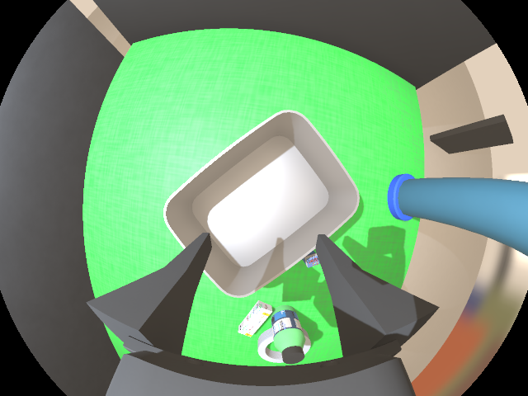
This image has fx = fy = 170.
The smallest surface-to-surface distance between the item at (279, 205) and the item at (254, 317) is 0.07 m.
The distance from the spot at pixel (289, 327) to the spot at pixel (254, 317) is 0.07 m.
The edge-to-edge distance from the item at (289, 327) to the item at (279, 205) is 0.09 m.
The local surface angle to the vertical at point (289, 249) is 0 degrees.
